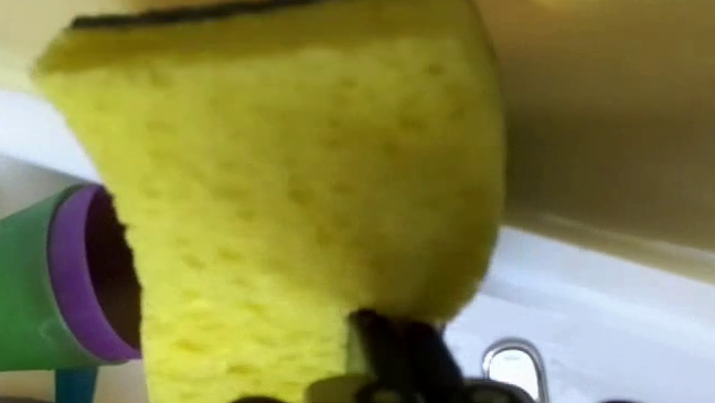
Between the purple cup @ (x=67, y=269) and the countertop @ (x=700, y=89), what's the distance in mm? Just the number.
212

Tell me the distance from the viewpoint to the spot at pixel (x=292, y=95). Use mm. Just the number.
137

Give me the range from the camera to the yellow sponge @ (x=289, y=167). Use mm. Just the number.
144

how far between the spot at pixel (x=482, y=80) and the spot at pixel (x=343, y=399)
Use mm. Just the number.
57

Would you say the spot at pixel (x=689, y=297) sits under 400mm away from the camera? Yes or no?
yes

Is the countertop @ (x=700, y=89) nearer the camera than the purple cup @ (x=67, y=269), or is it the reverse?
countertop

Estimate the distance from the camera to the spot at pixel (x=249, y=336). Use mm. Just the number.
162

